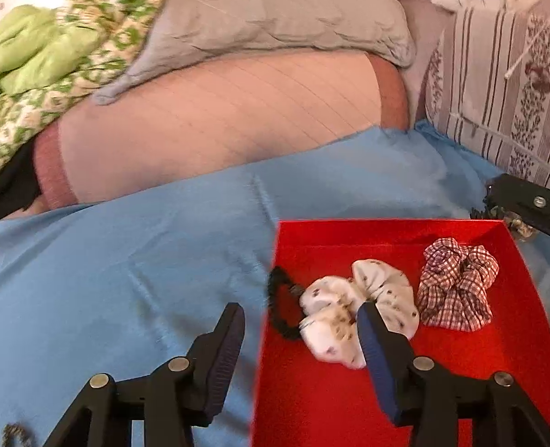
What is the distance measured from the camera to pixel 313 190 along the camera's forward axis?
1.283 feet

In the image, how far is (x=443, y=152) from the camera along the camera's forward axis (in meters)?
0.463

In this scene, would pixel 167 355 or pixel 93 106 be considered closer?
pixel 167 355

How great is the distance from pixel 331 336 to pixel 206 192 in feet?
0.989

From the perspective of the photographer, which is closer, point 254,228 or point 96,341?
point 96,341

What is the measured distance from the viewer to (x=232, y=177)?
438 mm

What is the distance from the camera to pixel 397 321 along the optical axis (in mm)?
174

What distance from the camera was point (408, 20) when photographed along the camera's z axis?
50.5cm

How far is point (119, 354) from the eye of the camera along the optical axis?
0.208 m

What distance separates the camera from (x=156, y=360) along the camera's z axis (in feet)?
0.675

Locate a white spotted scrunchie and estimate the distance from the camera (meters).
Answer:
(331,329), 0.169 meters

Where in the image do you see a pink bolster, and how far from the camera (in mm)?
[222,132], 463 mm

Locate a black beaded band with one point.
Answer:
(281, 306)

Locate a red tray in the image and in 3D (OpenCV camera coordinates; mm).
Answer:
(346, 427), at (45, 136, 147)

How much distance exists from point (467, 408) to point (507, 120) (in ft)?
1.708

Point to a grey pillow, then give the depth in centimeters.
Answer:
(272, 9), 40.3 centimeters

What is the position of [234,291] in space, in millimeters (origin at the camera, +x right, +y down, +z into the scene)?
(-39, 64, 262)

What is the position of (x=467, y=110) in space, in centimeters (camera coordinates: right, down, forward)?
(36.9, -22.8, 42.2)

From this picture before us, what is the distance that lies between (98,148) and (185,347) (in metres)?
0.386

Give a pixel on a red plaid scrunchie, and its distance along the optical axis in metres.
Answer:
[457,288], 0.184 metres

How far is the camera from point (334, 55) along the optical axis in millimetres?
483

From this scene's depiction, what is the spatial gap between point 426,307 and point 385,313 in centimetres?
4.5

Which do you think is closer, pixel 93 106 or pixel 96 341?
pixel 96 341
